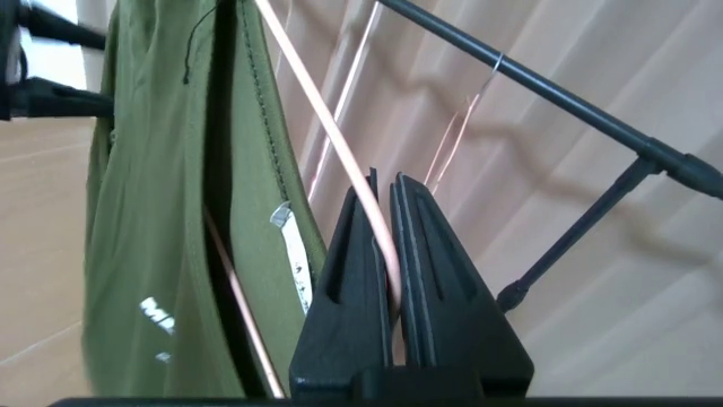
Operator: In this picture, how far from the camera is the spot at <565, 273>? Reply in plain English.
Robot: From where the picture was taken, the spot at <565, 273> is about 77.7 cm away.
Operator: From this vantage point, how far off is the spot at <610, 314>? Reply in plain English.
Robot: The spot at <610, 314> lies at roughly 77.3 cm from the camera.
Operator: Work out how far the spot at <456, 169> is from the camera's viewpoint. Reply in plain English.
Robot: The spot at <456, 169> lies at roughly 81.7 cm from the camera.
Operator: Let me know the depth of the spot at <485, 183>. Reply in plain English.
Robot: From the viewpoint of this photo, the spot at <485, 183> is 80.0 cm away.
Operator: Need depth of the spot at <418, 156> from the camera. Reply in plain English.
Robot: The distance from the camera to the spot at <418, 156> is 85.1 cm.
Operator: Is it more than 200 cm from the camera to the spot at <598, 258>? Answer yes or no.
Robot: no
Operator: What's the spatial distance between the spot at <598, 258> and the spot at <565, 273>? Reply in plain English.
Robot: The real-world distance between the spot at <598, 258> and the spot at <565, 273> is approximately 7.4 cm.
